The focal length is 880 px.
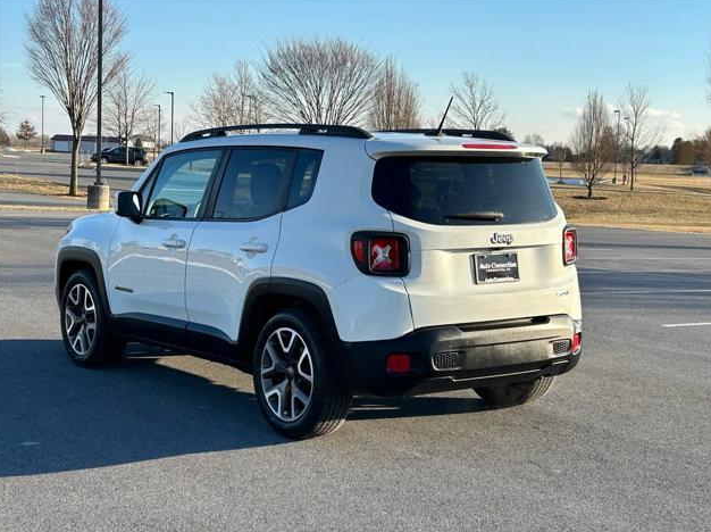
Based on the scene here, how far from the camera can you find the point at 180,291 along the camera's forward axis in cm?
609

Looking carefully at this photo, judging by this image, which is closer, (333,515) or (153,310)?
(333,515)

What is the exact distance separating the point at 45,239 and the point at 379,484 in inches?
603

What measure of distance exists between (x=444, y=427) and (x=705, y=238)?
27565 mm

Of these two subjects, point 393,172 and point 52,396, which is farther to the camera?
point 52,396

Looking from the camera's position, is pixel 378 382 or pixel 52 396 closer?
pixel 378 382

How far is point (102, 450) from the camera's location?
5.01 meters

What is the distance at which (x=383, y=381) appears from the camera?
189 inches

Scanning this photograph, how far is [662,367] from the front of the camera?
7.66 meters

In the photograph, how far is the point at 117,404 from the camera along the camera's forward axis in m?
6.02

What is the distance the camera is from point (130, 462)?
4818 mm

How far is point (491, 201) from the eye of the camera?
205 inches

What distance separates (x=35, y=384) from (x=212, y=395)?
1.35 m

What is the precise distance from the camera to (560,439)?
540cm

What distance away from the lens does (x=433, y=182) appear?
5.04 m

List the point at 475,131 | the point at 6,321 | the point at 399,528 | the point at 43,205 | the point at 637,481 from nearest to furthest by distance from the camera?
1. the point at 399,528
2. the point at 637,481
3. the point at 475,131
4. the point at 6,321
5. the point at 43,205

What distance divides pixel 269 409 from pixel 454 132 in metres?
2.26

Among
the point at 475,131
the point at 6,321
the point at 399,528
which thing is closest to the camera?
the point at 399,528

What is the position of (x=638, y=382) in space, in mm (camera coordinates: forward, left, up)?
(7031, -2267, -931)

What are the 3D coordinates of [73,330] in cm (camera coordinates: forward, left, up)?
(726, 233, -53)

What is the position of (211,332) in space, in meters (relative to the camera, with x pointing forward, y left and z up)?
(5.81, 0.95, -0.44)

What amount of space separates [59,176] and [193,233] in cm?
4879

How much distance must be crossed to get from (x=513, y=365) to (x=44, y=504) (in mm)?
2635
